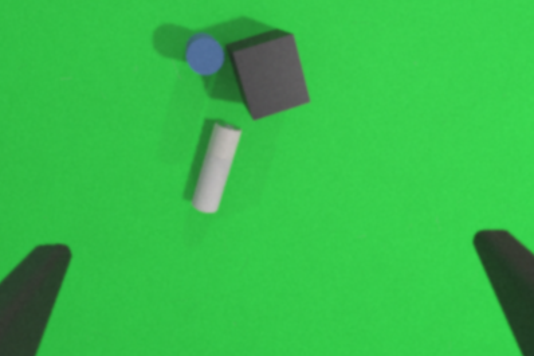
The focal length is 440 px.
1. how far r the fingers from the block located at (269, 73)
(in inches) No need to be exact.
About 8 inches.
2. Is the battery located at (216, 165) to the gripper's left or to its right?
Left.
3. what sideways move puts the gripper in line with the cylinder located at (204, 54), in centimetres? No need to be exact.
4 centimetres left.
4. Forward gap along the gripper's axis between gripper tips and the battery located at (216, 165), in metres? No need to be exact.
About 0.21 metres.
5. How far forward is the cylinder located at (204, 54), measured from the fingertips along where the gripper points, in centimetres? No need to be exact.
About 21 centimetres.
